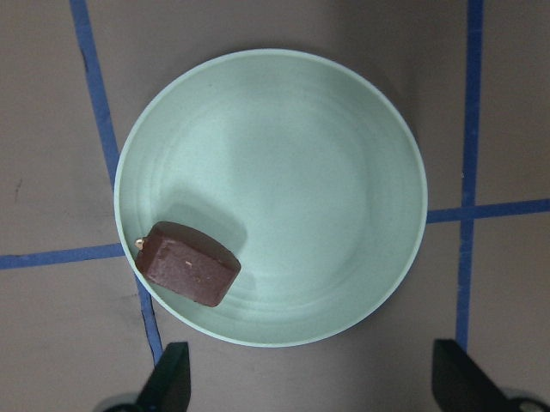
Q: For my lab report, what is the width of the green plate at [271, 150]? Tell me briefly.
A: The green plate at [271, 150] is approximately 7.7 inches in width.
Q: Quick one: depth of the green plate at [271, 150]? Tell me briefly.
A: In camera coordinates, the green plate at [271, 150] has a depth of 10.5 inches.
